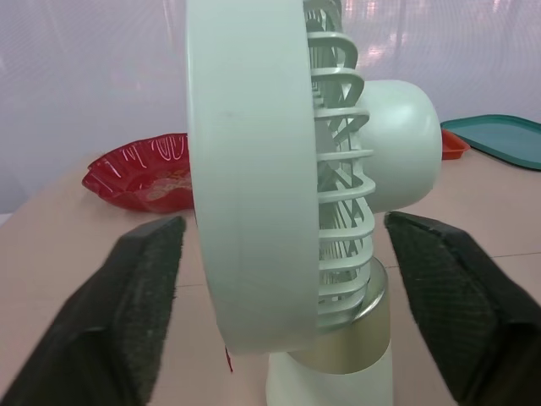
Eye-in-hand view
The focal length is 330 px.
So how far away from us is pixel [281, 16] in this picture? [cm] Close to 7.6 cm.
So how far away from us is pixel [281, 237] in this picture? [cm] Close to 7.3 cm.
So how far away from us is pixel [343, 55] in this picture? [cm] Close to 9.6 cm.
